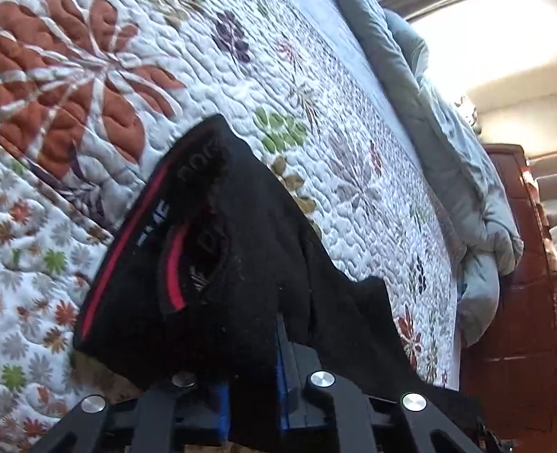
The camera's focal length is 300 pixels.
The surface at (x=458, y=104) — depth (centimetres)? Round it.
173 cm from the camera.
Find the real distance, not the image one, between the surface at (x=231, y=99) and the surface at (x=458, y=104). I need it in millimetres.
That's roughly 2112 mm.
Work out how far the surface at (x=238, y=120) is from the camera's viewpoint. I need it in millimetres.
275 mm from the camera.
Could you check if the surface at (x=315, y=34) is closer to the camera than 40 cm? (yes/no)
no
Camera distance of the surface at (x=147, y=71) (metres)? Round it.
The camera is 0.19 m from the surface at (x=147, y=71).
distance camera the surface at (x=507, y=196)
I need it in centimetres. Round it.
The surface at (x=507, y=196) sits about 139 cm away.
